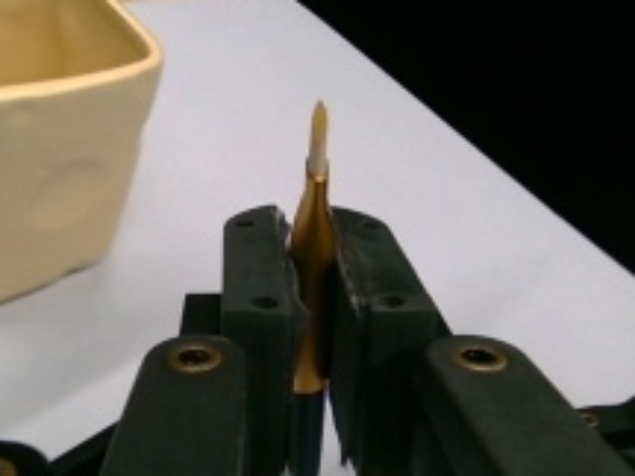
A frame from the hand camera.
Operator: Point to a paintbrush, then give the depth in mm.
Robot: x=313, y=265, 103 millimetres
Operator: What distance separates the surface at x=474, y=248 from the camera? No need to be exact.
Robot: 419 millimetres.
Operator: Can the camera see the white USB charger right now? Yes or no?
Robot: No.
